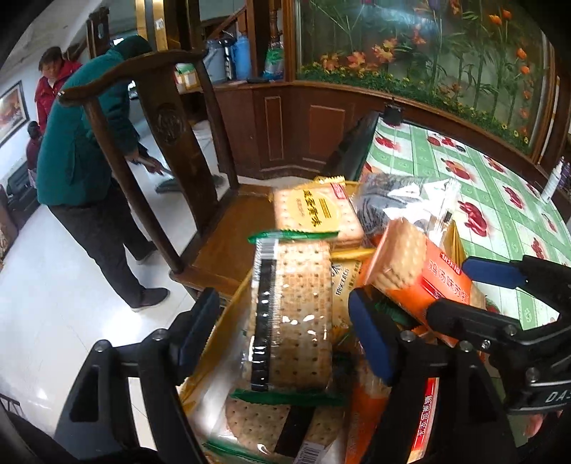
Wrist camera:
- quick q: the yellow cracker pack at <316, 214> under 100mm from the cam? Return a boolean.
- False
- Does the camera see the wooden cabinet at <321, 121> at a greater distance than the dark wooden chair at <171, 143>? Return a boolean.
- True
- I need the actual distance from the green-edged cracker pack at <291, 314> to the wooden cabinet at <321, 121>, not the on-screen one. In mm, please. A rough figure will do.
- Around 1400mm.
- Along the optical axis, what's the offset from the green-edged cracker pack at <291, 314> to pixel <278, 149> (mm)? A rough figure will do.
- Roughly 1365mm.
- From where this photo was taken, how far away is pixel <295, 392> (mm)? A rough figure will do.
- Its depth is about 92mm.
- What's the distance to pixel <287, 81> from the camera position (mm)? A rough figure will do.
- Close to 1135mm.
